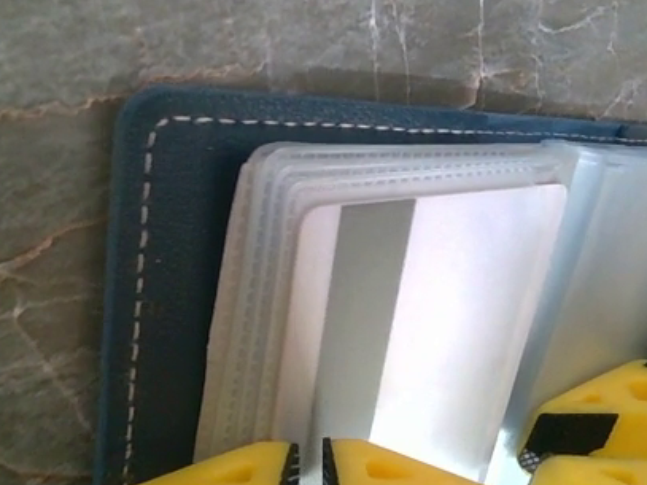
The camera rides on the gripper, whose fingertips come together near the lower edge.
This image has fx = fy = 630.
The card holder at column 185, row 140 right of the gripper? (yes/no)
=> no
